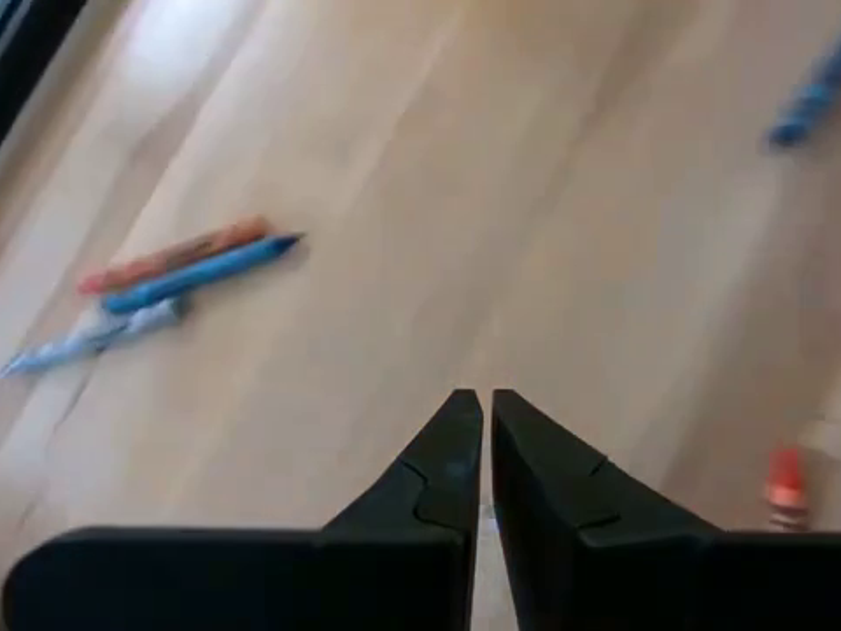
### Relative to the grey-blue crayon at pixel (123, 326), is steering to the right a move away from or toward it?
Away from.

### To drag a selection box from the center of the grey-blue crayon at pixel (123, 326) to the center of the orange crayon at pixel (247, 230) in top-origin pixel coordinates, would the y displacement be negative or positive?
Negative.

